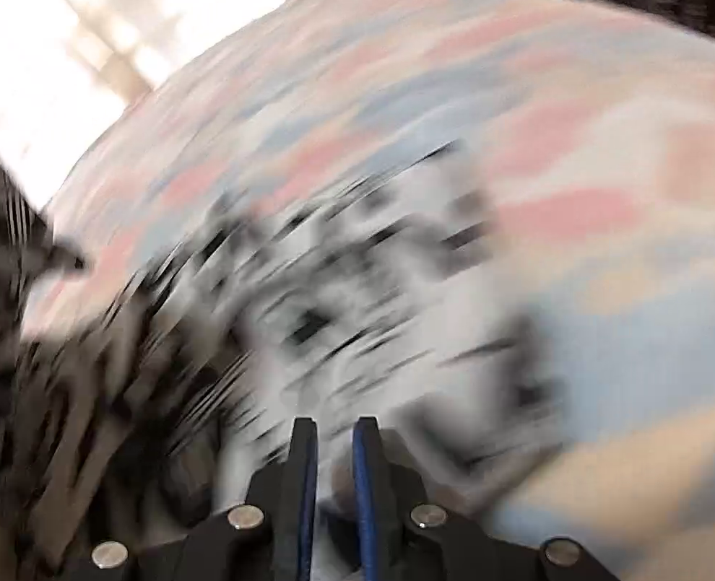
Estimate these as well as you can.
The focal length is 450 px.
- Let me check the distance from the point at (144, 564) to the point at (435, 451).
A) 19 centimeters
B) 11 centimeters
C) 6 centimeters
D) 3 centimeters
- B
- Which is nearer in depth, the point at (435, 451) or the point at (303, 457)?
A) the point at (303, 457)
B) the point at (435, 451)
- A
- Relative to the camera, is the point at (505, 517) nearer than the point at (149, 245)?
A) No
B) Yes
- B
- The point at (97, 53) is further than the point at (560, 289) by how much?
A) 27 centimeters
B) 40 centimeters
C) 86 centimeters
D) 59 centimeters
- C
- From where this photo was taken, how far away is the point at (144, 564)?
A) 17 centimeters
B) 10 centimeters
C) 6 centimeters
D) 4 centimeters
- C
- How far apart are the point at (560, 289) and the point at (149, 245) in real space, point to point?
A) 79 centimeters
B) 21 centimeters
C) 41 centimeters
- C
